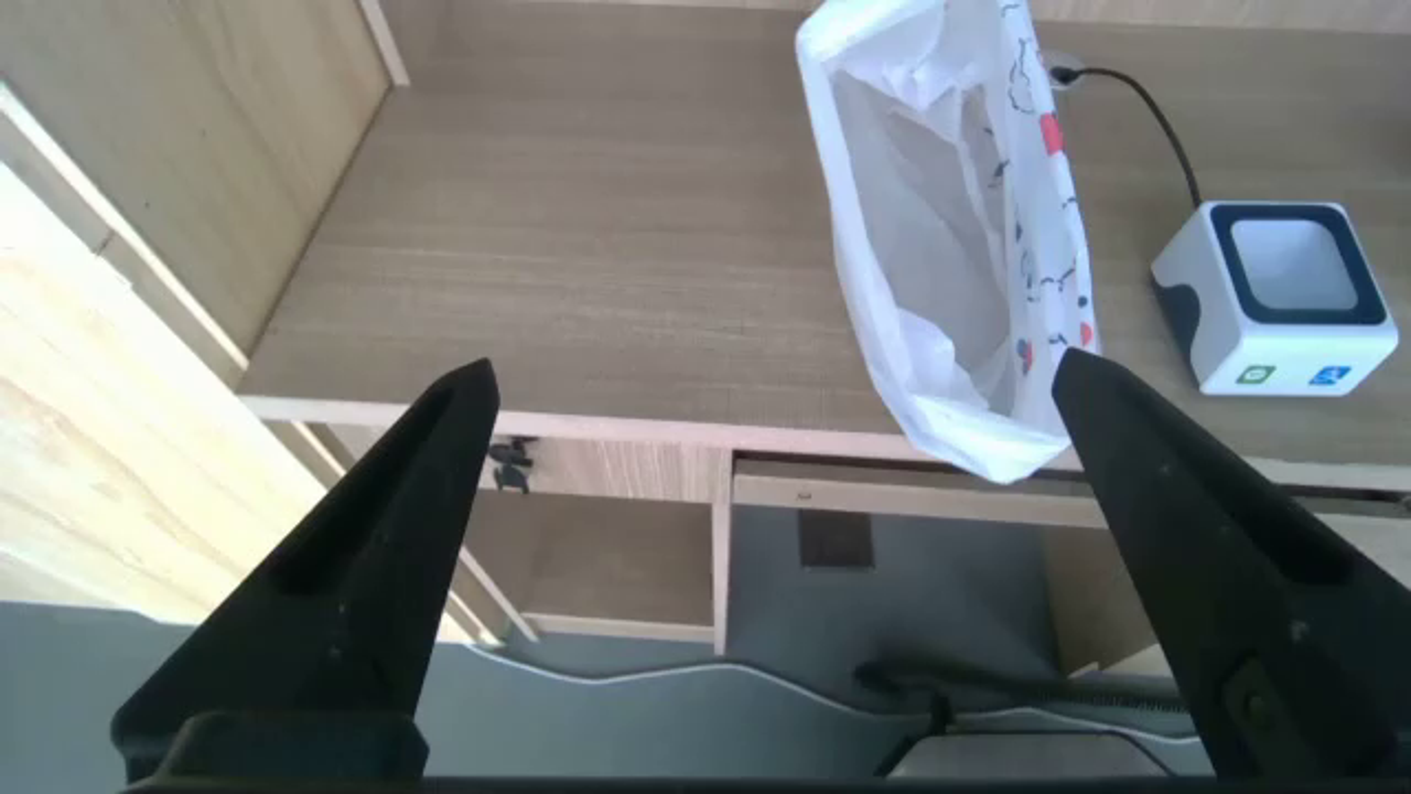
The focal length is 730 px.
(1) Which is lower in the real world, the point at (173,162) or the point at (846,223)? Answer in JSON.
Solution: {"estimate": "point at (846,223)"}
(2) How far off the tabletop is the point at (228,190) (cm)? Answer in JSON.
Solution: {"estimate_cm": 7.3}
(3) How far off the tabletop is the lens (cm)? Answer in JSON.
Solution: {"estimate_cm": 38.1}
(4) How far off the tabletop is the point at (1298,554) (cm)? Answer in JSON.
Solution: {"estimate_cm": 30.3}
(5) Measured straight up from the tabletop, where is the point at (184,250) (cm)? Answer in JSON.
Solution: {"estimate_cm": 7.4}
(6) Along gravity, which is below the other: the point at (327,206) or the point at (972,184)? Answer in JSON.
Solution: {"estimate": "point at (327,206)"}
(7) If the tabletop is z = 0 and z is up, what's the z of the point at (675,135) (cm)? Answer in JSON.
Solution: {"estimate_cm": 0.0}
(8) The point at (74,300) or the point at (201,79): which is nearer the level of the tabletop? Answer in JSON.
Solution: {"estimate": "point at (74,300)"}
